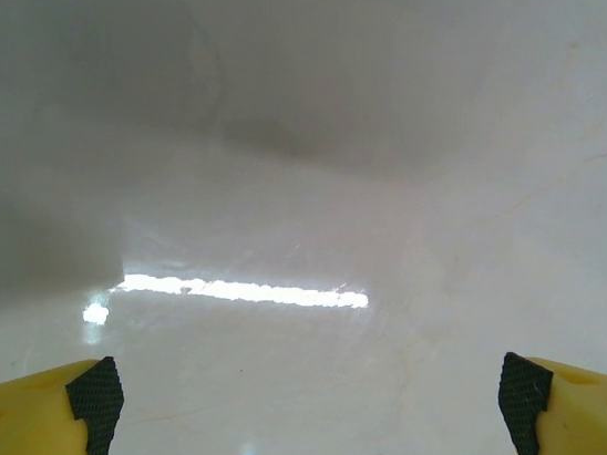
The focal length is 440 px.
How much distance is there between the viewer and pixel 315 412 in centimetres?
15.8

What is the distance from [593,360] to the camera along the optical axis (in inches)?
8.38

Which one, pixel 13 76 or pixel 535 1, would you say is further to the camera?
pixel 535 1

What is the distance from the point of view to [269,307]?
0.439ft

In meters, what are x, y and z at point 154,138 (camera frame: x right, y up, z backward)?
(-0.036, 0.021, -0.104)

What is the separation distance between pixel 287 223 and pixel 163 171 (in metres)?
0.037

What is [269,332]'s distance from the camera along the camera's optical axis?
13.8 centimetres

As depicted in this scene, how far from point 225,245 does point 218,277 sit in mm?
10

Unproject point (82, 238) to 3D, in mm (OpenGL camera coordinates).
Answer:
(-55, -3, -107)

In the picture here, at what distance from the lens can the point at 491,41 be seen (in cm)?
12.6

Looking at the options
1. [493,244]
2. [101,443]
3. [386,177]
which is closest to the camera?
[101,443]

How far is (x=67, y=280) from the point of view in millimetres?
109

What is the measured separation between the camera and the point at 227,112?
107mm

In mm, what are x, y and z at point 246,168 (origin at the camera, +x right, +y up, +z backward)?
(-15, 16, -115)

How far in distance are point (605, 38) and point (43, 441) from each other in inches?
7.29

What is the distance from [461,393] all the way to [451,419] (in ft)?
0.044

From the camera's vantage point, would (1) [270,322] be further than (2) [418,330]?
No

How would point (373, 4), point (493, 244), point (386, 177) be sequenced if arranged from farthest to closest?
point (493, 244) > point (386, 177) > point (373, 4)

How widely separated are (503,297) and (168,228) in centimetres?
13.0

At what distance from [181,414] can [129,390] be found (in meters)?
0.020

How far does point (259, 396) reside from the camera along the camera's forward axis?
0.479 ft

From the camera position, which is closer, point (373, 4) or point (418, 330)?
point (373, 4)

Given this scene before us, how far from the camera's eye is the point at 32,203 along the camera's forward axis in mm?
100
